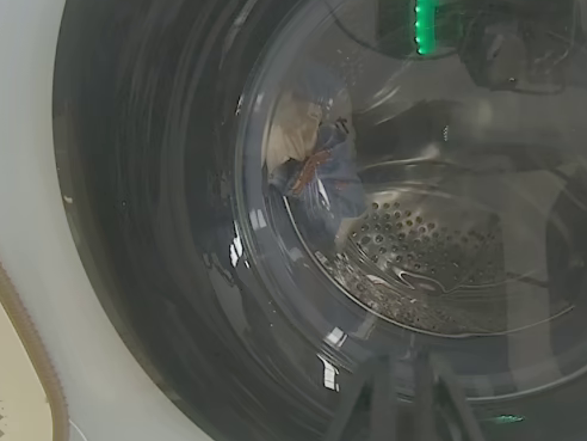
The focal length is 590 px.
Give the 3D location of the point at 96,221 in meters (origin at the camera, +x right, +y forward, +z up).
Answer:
(-0.118, 0.397, -0.002)

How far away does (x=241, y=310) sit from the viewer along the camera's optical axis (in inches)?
16.43

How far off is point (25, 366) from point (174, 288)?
0.157m

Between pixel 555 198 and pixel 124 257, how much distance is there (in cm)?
27.8

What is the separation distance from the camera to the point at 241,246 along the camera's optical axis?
0.425m

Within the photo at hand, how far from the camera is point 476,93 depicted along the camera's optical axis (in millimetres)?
361

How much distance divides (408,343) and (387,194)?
114mm

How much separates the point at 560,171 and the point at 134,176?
26.6 cm

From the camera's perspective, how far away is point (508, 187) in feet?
1.211

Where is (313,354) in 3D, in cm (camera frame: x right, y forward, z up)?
(1.5, 43.5, -9.9)

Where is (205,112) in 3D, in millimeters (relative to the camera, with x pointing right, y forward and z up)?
(-50, 390, 65)

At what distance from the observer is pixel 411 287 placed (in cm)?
41.1

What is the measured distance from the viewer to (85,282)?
0.457 m

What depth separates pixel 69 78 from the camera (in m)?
0.383

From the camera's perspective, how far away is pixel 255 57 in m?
0.387

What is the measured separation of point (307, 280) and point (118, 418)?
7.82 inches

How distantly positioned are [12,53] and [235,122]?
5.60 inches

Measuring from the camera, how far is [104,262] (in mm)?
402
